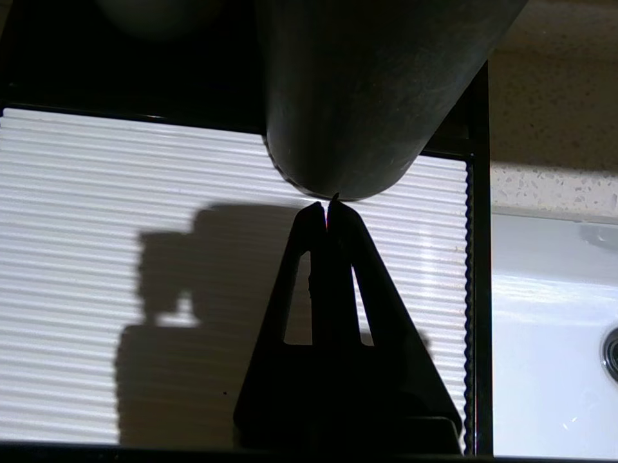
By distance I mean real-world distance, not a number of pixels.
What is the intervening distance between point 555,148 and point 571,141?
0.042 ft

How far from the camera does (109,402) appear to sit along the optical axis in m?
0.14

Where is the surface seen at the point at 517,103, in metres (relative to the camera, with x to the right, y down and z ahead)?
(0.133, -0.082, 0.273)

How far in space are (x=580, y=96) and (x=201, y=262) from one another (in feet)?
0.87

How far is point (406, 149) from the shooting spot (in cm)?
14.2

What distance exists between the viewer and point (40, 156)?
16.8 centimetres

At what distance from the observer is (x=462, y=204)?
18.0 centimetres

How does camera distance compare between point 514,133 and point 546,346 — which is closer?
point 514,133

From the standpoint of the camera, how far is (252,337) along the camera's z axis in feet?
0.51

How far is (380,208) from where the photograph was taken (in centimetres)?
17.5

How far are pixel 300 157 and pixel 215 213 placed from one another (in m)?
0.04

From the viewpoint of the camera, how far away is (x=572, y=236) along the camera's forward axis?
0.937 ft

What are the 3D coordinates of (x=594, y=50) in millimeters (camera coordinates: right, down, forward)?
(183, -116, 276)

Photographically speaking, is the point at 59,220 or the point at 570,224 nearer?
the point at 59,220

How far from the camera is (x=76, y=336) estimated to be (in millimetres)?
150

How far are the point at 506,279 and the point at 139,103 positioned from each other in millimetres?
315

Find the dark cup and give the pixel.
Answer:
(355, 97)

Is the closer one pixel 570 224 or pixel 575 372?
pixel 570 224
